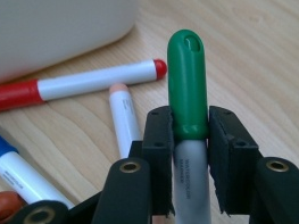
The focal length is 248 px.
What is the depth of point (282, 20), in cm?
23.4
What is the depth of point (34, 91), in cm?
16.3
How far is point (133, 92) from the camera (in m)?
0.184
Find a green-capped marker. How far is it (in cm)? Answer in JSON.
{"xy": [188, 90], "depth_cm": 10.0}
